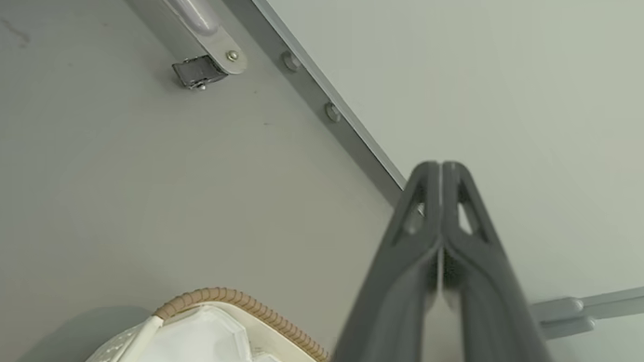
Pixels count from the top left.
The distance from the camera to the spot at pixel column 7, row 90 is 495 millimetres.
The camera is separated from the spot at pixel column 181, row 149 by 605 millimetres.
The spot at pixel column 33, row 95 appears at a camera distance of 509 millimetres.
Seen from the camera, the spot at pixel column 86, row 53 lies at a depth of 558 millimetres.
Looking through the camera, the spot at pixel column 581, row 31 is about 502 millimetres away.
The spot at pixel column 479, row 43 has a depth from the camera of 570 millimetres.
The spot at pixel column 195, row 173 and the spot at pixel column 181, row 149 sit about 34 millimetres from each other.
